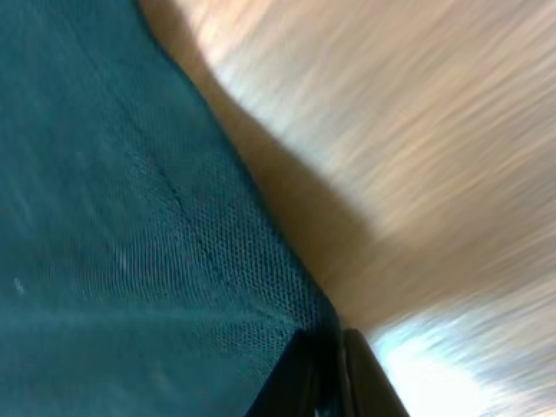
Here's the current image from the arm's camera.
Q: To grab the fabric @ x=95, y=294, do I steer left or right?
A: left
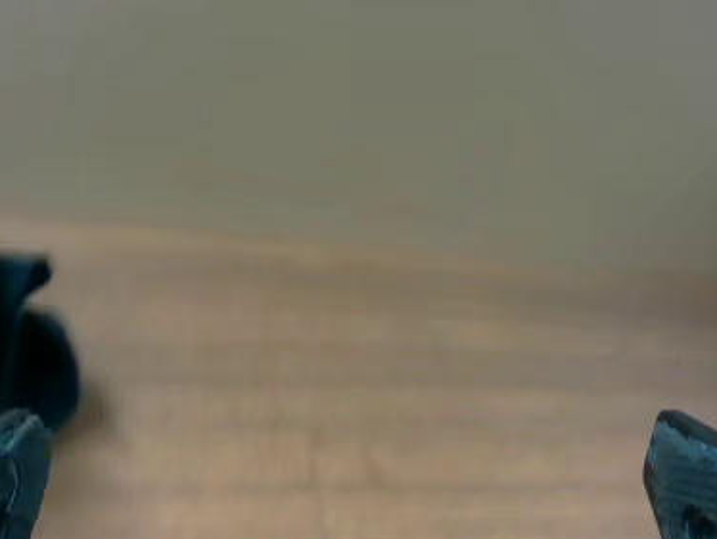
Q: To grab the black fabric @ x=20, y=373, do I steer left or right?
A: left
